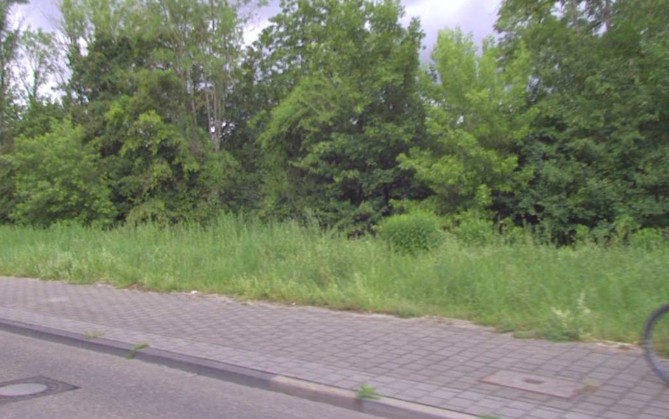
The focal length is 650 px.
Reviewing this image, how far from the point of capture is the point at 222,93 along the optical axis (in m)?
37.0

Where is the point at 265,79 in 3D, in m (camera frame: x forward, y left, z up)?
(42.37, 4.56, 8.28)

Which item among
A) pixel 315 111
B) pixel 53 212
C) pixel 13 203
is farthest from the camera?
pixel 13 203

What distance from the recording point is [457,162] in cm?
2189

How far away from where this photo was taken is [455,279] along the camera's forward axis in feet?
29.2

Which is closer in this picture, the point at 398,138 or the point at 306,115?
the point at 398,138

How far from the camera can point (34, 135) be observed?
38.1 meters

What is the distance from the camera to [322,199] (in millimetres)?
26919

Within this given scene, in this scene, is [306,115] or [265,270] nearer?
[265,270]

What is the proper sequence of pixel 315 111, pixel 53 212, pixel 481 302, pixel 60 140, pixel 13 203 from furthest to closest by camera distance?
1. pixel 13 203
2. pixel 53 212
3. pixel 60 140
4. pixel 315 111
5. pixel 481 302

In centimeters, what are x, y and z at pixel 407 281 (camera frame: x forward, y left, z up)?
(993, -108, -106)

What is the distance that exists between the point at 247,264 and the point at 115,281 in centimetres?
254

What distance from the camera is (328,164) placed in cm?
2616

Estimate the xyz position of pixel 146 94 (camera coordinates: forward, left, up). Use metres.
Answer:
(34.10, 10.06, 6.00)

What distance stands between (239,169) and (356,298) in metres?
33.9

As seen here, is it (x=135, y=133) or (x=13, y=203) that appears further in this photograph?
(x=13, y=203)

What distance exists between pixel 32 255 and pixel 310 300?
8.89 meters

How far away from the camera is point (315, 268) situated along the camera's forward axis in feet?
37.2

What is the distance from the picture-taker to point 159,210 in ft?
108

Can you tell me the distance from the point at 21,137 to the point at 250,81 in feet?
49.3

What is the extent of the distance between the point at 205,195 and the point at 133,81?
8964mm

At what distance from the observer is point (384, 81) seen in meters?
22.8

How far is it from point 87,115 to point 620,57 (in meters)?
27.5
